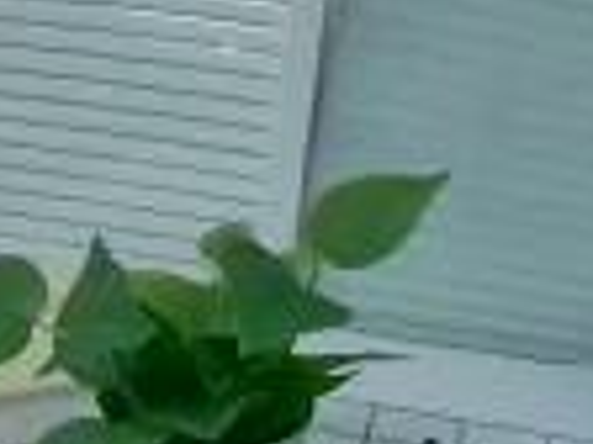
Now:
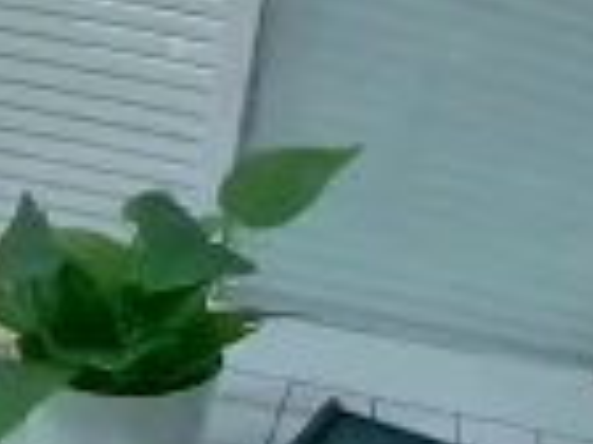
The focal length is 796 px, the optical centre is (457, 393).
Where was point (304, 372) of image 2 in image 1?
[388, 397]
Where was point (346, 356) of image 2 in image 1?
[429, 376]
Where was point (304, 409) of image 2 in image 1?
out of view
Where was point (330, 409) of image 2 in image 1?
out of view
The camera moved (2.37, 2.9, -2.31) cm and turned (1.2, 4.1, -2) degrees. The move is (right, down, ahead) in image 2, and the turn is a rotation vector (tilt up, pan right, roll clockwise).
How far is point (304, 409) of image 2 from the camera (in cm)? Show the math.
Same point in image 1: out of view, so can't triangulate
Depth by eye ≈ 60.7 cm
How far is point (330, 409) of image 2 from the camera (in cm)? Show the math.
Same point in image 1: out of view, so can't triangulate
Depth by eye ≈ 44.1 cm
